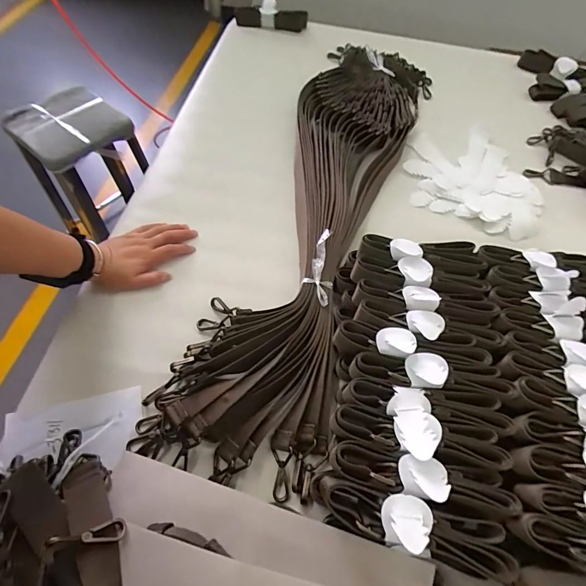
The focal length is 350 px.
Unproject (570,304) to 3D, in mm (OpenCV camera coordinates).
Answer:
(372, 15, 475)

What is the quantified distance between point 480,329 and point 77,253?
1.776ft

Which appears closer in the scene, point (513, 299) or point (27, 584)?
point (27, 584)

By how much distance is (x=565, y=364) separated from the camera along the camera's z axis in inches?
17.93

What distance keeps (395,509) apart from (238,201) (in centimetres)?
50.6

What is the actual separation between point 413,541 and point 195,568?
0.668ft

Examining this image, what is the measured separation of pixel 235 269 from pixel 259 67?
2.326 ft

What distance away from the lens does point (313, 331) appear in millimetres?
507

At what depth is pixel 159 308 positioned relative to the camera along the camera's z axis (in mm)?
542

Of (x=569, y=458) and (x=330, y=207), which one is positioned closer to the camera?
(x=569, y=458)

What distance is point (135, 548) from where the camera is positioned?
1.080 ft

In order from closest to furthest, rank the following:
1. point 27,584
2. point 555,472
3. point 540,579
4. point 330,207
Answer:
point 27,584, point 540,579, point 555,472, point 330,207

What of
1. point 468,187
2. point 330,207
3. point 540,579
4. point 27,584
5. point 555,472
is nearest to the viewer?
point 27,584

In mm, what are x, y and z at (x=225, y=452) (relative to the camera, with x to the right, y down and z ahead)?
(-80, 190, 425)

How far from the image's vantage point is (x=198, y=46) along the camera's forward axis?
1.88 meters

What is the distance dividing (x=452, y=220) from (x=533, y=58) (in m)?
0.67

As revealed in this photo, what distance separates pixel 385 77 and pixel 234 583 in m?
0.97

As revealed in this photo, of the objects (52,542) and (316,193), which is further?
(316,193)

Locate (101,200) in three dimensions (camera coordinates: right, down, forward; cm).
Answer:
(-85.8, -41.2, 158.7)

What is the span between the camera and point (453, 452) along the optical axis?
395mm

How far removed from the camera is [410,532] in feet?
1.12

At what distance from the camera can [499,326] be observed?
0.49m

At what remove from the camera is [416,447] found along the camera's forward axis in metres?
0.38
